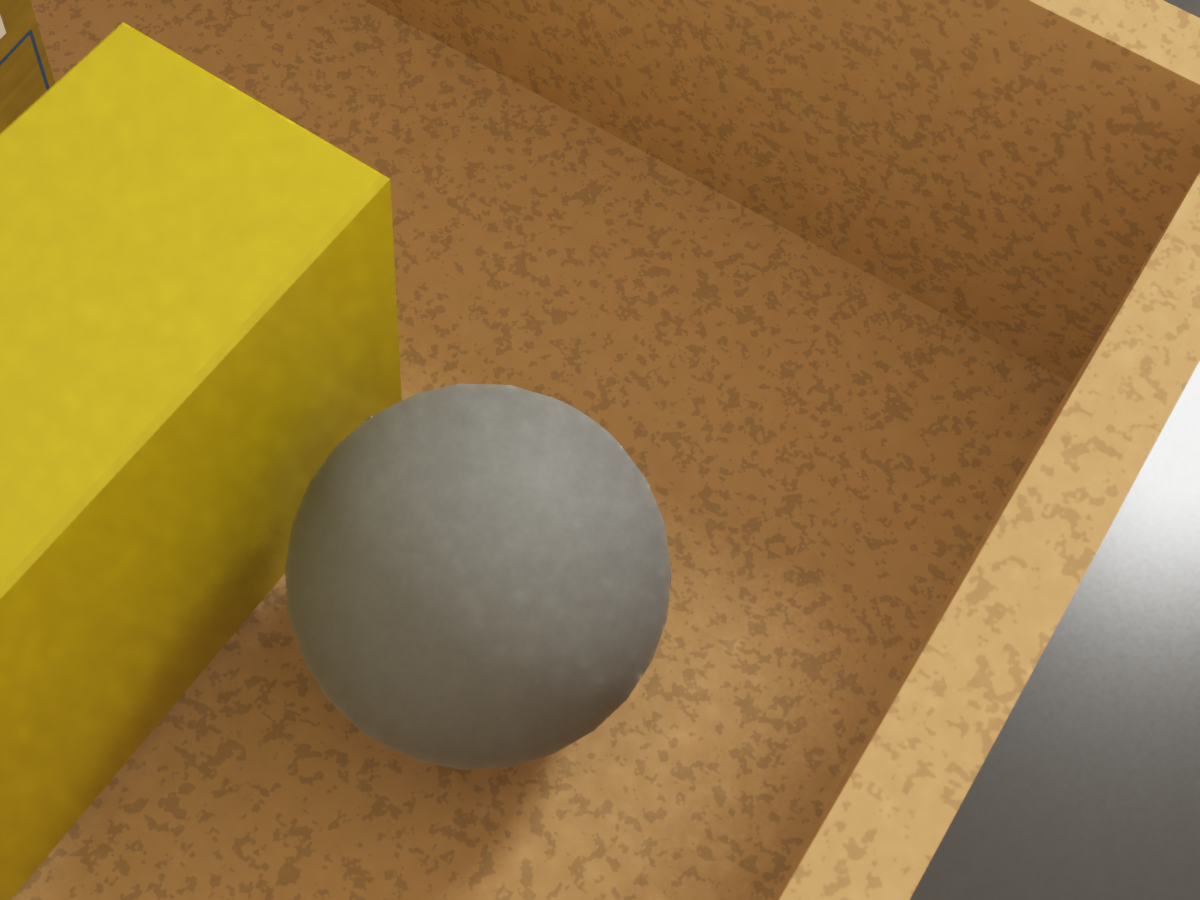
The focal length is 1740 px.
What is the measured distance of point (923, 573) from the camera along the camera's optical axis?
0.902ft

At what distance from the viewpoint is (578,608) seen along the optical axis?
218 mm

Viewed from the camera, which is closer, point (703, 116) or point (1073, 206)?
point (1073, 206)

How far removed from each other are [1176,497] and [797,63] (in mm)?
96

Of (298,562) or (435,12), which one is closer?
(298,562)

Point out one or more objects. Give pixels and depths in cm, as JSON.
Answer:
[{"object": "ball", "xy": [478, 576], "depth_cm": 21.4}]

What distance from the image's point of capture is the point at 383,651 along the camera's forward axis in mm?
218

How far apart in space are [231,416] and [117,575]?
0.079ft

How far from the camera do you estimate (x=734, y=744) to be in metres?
0.259

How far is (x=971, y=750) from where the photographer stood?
0.605ft

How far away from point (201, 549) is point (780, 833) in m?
0.092

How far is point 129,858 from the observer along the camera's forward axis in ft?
0.801

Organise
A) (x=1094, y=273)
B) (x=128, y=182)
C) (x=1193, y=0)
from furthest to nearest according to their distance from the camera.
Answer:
(x=1193, y=0) → (x=1094, y=273) → (x=128, y=182)

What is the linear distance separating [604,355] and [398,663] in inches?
3.47

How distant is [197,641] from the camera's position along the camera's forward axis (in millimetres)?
249

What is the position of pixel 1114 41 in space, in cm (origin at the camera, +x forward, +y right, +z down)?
(23.5, 6.9, -5.5)

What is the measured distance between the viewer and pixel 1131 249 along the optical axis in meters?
0.263

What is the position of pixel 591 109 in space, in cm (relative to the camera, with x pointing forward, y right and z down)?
(31.1, -0.2, -6.1)
